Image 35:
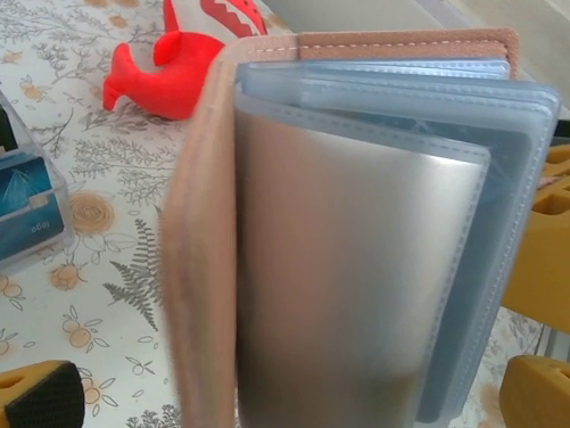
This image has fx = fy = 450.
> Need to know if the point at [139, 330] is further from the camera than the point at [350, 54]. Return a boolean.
True
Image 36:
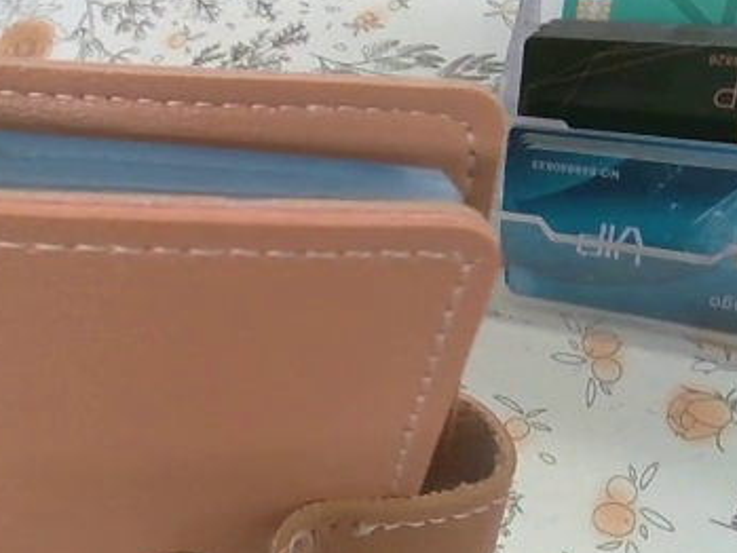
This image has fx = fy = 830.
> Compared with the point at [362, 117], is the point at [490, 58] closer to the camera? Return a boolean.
False
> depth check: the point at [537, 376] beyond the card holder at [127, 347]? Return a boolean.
True
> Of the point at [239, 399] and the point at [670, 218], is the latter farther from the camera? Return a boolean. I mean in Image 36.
True
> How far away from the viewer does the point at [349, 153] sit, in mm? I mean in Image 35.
Approx. 73 mm
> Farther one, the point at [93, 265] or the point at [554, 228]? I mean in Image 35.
The point at [93, 265]
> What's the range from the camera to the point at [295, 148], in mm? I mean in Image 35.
Approx. 75 mm
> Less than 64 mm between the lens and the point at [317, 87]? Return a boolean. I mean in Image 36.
False
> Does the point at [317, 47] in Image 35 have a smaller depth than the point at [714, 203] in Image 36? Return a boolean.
True
